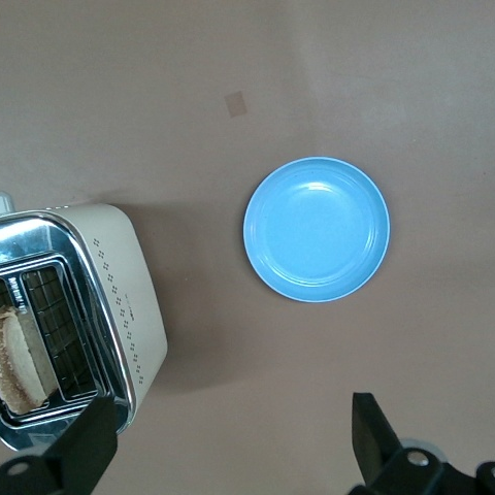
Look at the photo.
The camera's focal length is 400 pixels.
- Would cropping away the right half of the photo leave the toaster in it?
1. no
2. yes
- 2.
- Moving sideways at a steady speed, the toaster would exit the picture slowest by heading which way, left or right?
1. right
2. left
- 1.
